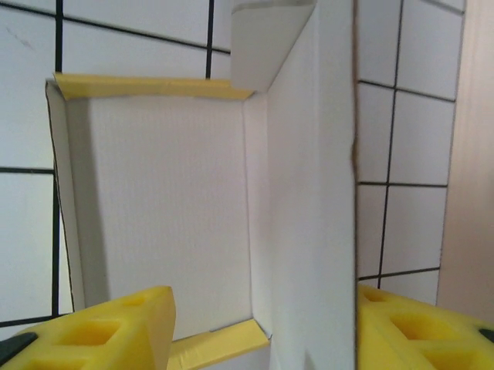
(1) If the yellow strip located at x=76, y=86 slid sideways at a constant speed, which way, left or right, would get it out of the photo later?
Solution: right
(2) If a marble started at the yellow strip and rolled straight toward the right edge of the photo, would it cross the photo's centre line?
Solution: yes
